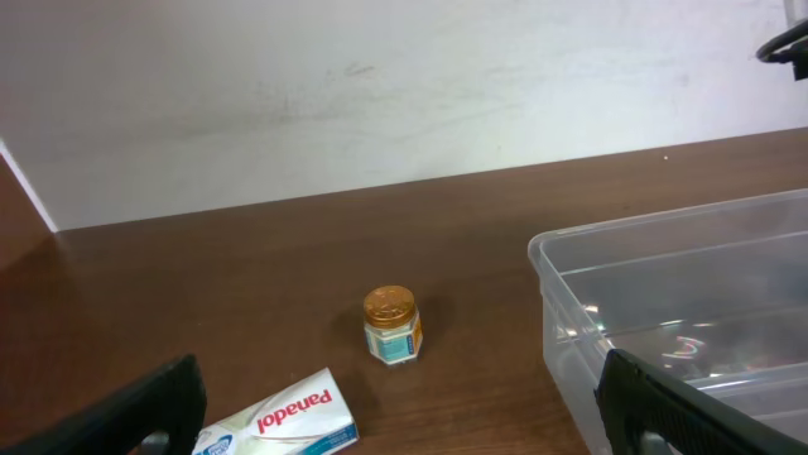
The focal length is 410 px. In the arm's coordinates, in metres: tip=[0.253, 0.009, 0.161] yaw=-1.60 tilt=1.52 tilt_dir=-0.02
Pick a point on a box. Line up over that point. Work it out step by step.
Box: at (674, 285)
Spot straight below the gripper: below the image
Offset right in the image ≈ 0.182 m
Offset up in the image ≈ 0.172 m
Image right, in the arm's axes = (cos(yaw), sin(yaw)) = (cos(-1.60), sin(-1.60)) = (-0.029, -1.000)
Image up, in the arm's axes = (-sin(yaw), cos(yaw)) = (1.000, -0.029)
Move = offset right * image right + offset up * image up = 0.182 * (-0.029, -1.000) + 0.172 * (1.000, -0.029) = (0.167, -0.187) m
New position = tip + move = (0.253, 0.009) + (0.167, -0.187) = (0.420, -0.178) m
Distance to move = sqrt(0.167^2 + (-0.187)^2) = 0.251 m
Lined up to begin with (within 0.02 m)? 0.251 >= 0.02, so no
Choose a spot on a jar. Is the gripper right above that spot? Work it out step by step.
Jar: at (394, 335)
Spot straight below the gripper: below the image
Offset right in the image ≈ -0.026 m
Offset up in the image ≈ 0.163 m
Image right, in the arm's axes = (cos(yaw), sin(yaw)) = (cos(-1.60), sin(-1.60)) = (-0.029, -1.000)
Image up, in the arm's axes = (-sin(yaw), cos(yaw)) = (1.000, -0.029)
Move = offset right * image right + offset up * image up = -0.026 * (-0.029, -1.000) + 0.163 * (1.000, -0.029) = (0.164, 0.021) m
New position = tip + move = (0.253, 0.009) + (0.164, 0.021) = (0.417, 0.030) m
Distance to move = sqrt(0.164^2 + 0.021^2) = 0.165 m
Lined up (within 0.02 m)? 0.165 >= 0.02, so no
